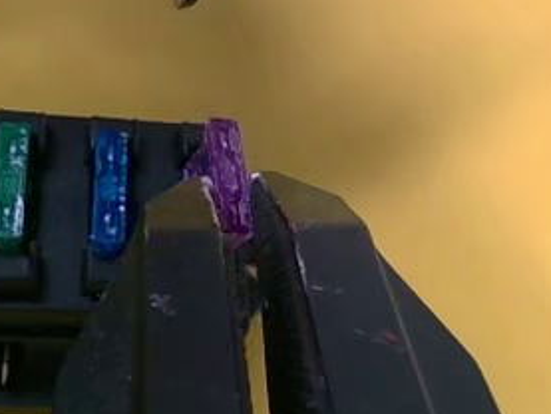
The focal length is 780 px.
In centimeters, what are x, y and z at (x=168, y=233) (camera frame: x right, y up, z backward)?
(-1.1, -0.3, -7.8)

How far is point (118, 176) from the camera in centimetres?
11.6

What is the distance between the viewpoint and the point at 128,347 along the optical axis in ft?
0.220

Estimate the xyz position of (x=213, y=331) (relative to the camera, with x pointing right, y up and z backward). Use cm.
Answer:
(-0.5, -1.0, -6.7)

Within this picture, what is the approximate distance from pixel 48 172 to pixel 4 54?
0.053 metres

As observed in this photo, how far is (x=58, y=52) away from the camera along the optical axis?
0.535 feet

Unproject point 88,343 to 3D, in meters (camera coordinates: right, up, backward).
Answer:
(-0.016, -0.012, -0.068)

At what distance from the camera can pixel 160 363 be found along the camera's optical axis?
0.209ft

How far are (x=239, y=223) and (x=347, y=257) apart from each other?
0.026 metres

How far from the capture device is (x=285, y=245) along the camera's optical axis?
8.1cm

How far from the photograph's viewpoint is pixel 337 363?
0.067m

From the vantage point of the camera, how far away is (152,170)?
0.404 feet

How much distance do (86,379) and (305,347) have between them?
19 mm

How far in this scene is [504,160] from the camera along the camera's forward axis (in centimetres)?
18.5

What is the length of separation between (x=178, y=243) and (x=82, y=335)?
0.013 metres

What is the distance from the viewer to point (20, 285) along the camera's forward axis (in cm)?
10.7
